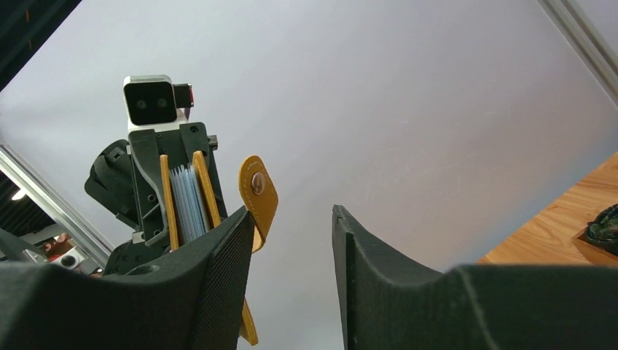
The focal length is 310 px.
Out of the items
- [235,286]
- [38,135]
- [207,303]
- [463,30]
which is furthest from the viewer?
[38,135]

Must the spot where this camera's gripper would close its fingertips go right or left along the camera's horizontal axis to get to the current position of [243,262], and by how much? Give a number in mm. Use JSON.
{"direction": "left", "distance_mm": 20}

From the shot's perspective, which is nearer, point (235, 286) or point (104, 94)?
point (235, 286)

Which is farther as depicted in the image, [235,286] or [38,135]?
[38,135]

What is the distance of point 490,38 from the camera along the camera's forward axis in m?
0.62

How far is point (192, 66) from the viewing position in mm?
641

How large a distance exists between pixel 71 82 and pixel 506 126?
905 mm

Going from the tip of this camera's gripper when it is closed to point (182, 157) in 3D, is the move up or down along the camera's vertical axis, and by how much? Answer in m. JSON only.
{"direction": "up", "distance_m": 0.034}

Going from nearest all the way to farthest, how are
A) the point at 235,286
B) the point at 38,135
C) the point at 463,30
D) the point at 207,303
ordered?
1. the point at 207,303
2. the point at 235,286
3. the point at 463,30
4. the point at 38,135

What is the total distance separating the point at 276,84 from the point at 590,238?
57.0 cm

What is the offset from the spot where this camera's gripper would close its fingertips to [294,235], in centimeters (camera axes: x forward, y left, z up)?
(53.3, 2.0, -11.5)

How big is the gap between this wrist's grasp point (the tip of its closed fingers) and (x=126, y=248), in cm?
26.0

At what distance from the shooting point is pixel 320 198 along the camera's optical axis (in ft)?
2.20

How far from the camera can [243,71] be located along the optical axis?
2.101 ft

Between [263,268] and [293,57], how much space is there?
45.3 cm

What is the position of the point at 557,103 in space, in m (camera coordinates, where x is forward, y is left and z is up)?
(0.630, -0.509, 0.142)

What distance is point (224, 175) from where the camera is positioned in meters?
0.67

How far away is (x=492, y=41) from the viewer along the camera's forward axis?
0.62 metres

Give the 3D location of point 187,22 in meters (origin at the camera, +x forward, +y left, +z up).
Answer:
(0.633, 0.241, 0.305)

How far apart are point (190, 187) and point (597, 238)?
52.3 cm

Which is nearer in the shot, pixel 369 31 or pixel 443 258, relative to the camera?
pixel 369 31

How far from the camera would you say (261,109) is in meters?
0.65

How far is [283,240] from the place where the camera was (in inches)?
26.92

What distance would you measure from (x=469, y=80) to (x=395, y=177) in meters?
0.24

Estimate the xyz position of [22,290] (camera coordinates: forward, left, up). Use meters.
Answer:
(0.034, 0.031, -0.013)

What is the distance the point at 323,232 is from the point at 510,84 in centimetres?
48.7

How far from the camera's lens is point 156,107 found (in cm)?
29.7
